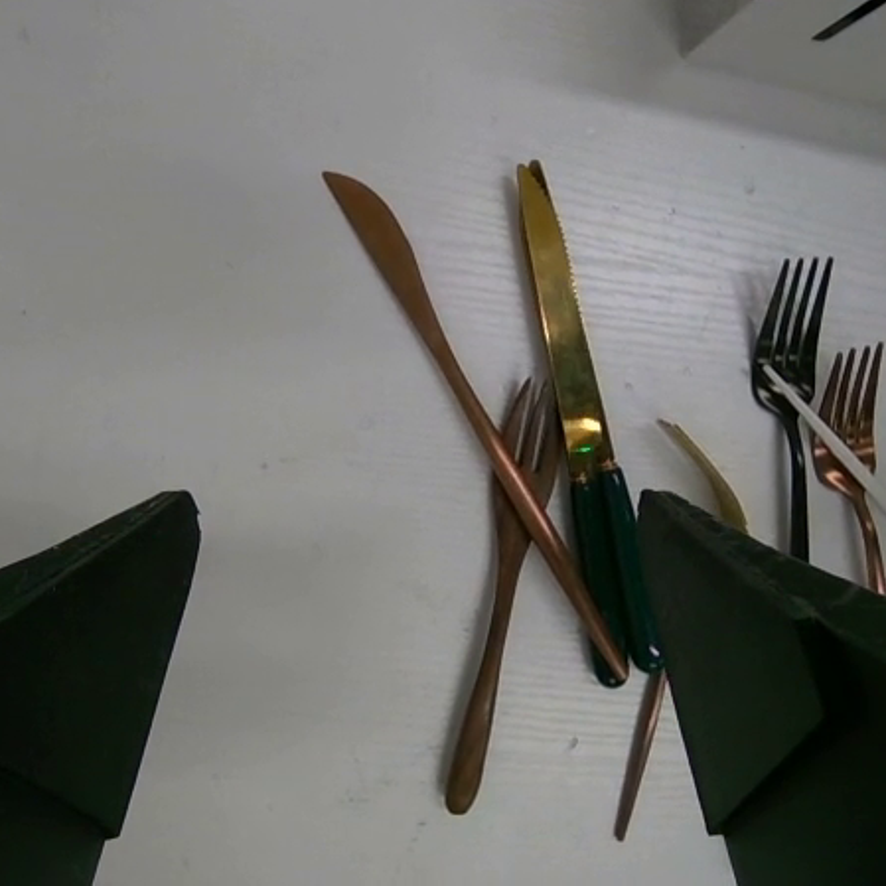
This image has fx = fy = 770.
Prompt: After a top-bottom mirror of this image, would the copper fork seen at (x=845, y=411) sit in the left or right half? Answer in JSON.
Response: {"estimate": "right"}

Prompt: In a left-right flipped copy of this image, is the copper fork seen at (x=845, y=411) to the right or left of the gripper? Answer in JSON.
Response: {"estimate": "left"}

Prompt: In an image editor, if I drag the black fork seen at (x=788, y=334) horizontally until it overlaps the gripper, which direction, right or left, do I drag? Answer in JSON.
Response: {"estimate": "left"}

